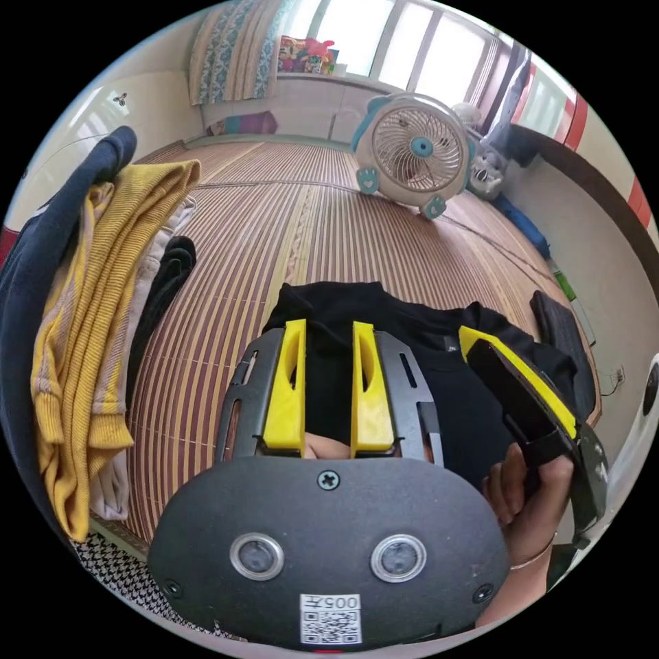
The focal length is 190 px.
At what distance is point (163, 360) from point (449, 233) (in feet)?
2.063

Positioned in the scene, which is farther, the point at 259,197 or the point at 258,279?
the point at 259,197

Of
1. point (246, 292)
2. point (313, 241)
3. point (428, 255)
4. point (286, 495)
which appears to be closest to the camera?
point (286, 495)

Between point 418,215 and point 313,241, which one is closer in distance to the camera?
point 313,241

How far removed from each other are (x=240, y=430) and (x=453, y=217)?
738 millimetres

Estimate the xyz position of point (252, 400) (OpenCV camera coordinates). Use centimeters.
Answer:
(-3.2, 2.7, 7.1)

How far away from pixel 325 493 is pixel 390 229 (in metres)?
0.410

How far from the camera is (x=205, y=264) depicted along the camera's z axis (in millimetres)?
221

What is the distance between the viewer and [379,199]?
422 millimetres

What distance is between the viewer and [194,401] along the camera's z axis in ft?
0.485

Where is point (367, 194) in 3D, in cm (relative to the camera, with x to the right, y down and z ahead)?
(9.5, -35.9, 42.1)

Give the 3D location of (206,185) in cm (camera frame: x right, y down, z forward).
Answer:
(-33.8, -39.9, 36.3)

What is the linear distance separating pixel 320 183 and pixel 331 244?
0.277m

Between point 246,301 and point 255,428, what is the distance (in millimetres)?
176

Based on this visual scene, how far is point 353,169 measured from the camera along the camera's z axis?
21.06 inches

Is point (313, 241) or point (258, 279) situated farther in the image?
point (313, 241)

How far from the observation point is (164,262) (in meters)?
0.164

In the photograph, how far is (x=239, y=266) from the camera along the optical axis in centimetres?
22.7

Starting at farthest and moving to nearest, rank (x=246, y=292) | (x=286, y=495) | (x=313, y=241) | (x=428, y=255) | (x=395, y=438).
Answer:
1. (x=428, y=255)
2. (x=313, y=241)
3. (x=246, y=292)
4. (x=395, y=438)
5. (x=286, y=495)

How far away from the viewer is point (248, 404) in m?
0.070

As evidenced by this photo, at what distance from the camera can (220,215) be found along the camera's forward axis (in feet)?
0.941

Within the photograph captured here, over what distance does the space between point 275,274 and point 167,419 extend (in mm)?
204

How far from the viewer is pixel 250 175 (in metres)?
0.412
